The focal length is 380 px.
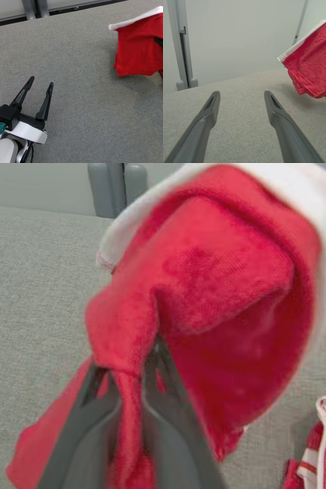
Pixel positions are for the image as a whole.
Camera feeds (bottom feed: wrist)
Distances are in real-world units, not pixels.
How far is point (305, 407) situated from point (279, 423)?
2.2 cm

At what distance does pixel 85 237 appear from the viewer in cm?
37.2

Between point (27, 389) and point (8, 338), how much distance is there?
0.050 m

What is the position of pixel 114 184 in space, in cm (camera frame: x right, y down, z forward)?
(-9.2, -26.6, 69.9)

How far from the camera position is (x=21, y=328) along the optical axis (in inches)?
11.63

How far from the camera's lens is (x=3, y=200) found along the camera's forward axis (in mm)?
787

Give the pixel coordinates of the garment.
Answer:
[225, 297]

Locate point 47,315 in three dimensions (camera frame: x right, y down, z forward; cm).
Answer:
(-9.6, -0.9, 30.4)

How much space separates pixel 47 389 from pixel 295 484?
0.166 meters

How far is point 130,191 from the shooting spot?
2.266 ft

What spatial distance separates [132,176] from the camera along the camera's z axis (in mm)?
671

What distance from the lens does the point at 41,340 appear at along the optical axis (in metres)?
0.289

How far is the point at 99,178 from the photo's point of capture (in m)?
0.684

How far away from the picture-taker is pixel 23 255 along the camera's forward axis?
35.3 centimetres
